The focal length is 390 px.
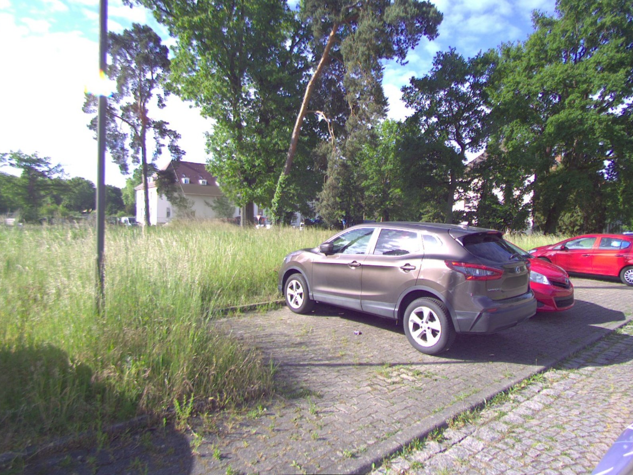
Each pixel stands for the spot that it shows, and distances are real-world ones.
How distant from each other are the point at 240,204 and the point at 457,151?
20074 mm

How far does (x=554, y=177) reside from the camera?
3757cm

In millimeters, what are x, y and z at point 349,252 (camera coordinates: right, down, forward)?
(508, 220, 5910)

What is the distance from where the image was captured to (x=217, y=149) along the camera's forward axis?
34537mm

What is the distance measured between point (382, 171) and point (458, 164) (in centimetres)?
2486

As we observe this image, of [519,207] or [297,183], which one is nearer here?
[297,183]

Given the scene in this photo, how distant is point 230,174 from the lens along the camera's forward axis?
32232 mm

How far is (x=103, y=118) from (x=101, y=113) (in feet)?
0.22

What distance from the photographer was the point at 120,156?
140 ft

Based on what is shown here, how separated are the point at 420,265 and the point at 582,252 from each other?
1048 centimetres

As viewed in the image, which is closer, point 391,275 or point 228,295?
point 391,275

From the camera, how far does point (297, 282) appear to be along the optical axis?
265 inches

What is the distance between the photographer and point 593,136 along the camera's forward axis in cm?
3404

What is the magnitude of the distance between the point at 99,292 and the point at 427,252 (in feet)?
12.2

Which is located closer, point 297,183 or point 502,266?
point 502,266

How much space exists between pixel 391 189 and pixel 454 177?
19.9 metres

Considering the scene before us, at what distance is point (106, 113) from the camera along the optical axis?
4.11 m

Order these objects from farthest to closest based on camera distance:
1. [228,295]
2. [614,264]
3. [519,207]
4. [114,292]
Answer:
[519,207] → [614,264] → [228,295] → [114,292]

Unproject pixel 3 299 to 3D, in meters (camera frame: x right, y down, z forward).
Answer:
(-3.56, 0.68, 4.56)

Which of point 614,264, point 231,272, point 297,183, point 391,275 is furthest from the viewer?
point 297,183

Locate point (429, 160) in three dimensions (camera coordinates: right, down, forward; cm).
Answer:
(1083, -712, 3735)

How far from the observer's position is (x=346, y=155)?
28.6 meters

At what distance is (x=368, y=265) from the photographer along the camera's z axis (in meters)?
5.58
